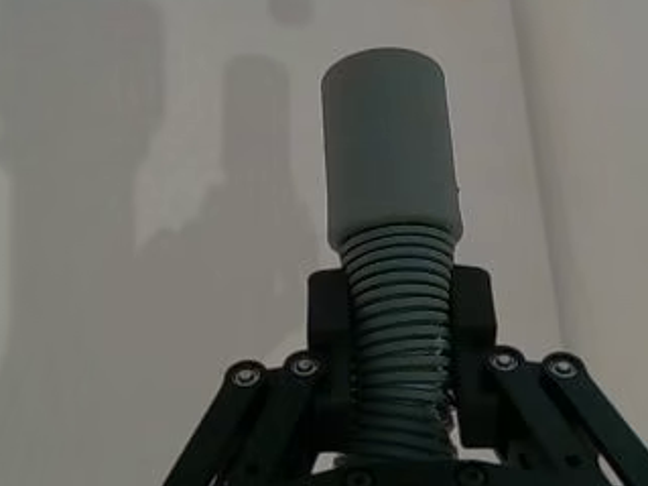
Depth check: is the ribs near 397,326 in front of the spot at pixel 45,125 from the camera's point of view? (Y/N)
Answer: Y.
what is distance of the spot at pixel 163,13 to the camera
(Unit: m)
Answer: 0.266 m.
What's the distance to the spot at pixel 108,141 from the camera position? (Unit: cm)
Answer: 25.1 cm.
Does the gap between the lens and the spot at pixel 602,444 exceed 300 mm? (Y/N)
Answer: N.
